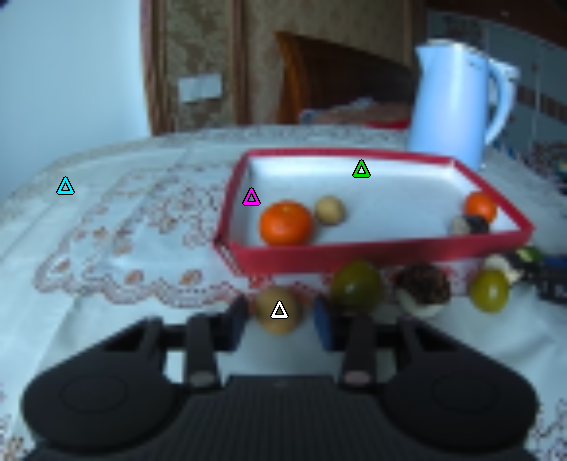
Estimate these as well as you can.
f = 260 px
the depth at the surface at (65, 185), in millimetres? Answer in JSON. {"value_mm": 367}
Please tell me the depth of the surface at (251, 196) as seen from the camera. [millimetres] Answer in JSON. {"value_mm": 289}
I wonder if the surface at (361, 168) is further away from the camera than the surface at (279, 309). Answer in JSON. {"value": true}
